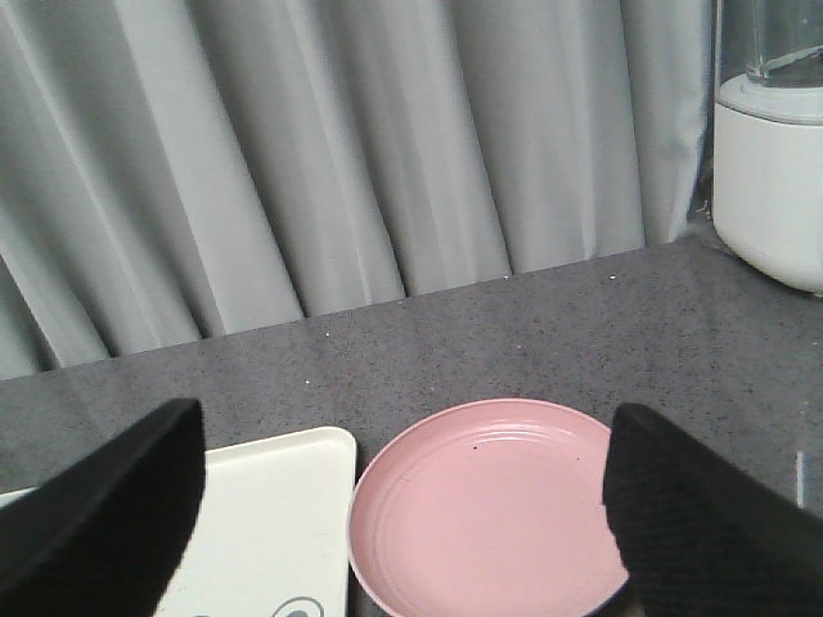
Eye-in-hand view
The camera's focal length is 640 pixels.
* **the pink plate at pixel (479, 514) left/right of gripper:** Right
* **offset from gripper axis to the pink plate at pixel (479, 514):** Right 4.9 cm and down 23.2 cm
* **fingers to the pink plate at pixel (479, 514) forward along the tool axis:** 25.2 cm
